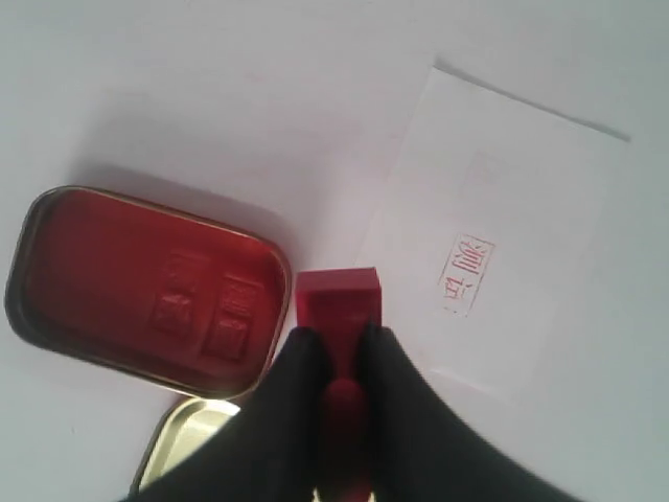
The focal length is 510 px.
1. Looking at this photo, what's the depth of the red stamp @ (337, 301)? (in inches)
About 4.5 in
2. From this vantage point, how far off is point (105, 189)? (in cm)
About 26.2 cm
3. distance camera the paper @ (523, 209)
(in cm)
About 25.9 cm
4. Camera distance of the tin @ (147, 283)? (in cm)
About 26.0 cm
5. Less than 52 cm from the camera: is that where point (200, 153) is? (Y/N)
Y
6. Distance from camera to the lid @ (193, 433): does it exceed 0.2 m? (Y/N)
Y
